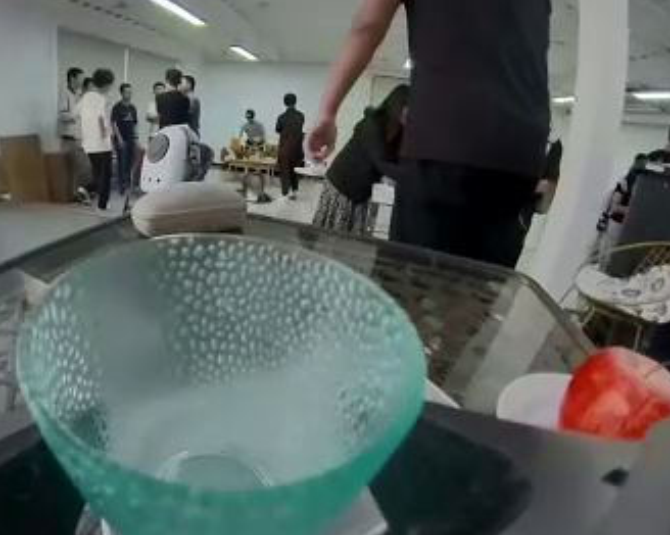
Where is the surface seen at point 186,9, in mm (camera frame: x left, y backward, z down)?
(1562, -2808, -3254)

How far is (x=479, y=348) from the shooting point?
310 mm

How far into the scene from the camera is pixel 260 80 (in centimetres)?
559.9

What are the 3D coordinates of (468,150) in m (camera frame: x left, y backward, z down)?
(-0.313, -0.698, -0.257)

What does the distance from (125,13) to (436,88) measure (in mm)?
5291

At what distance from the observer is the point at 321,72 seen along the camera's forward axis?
18.920 ft

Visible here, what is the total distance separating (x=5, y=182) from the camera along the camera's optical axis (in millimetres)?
2097

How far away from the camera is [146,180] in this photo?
1425 mm

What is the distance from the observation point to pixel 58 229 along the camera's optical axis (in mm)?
1907

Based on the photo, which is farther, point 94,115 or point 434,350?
point 94,115

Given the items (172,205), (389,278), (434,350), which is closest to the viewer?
(434,350)

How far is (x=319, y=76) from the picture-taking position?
18.994ft

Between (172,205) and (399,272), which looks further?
(399,272)

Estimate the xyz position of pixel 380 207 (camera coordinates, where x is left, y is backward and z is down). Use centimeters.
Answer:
(-27.9, -189.4, -35.4)

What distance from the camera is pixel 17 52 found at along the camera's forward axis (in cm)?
183.1

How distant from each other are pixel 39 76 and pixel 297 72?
15.577 ft

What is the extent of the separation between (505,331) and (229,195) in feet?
1.248

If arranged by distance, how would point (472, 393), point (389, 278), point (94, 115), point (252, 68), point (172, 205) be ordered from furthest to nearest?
point (252, 68) > point (94, 115) > point (389, 278) > point (172, 205) > point (472, 393)

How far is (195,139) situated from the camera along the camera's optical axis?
1502mm

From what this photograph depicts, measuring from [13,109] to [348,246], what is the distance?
4.372m

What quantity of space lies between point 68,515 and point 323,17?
17.665ft

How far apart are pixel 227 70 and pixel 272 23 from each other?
1.778 metres

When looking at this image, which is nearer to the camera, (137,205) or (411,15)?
(137,205)
